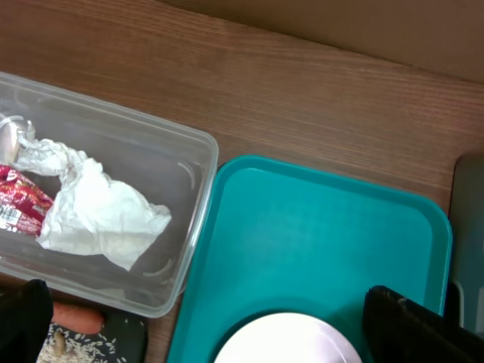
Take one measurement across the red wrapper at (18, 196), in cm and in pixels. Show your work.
Real size ~ 6.7 cm
Endpoints: (8, 229), (25, 176)
Apparent size = sqrt((25 - 8)**2 + (229 - 176)**2) = 56 px
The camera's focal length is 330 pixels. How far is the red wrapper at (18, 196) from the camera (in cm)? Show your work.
Distance = focal length * real size / apparent size = 330 * 6.7 / 56 = 39.5 cm
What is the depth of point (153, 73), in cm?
45.1
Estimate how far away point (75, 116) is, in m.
0.41
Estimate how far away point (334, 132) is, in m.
0.44
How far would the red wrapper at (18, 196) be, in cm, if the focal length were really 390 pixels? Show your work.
Distance = focal length * real size / apparent size = 390 * 6.7 / 56 = 46.7 cm
